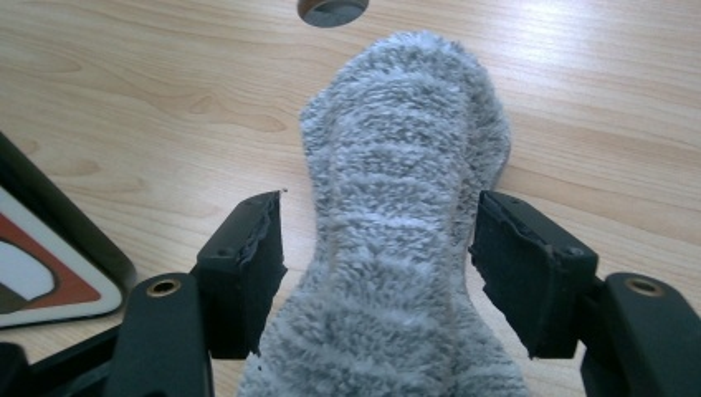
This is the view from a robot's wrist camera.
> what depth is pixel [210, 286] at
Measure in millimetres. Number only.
67
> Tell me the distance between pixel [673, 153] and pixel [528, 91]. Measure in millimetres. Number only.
70
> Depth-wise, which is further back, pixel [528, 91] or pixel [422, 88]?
pixel [528, 91]
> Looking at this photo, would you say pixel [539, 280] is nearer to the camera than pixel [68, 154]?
yes
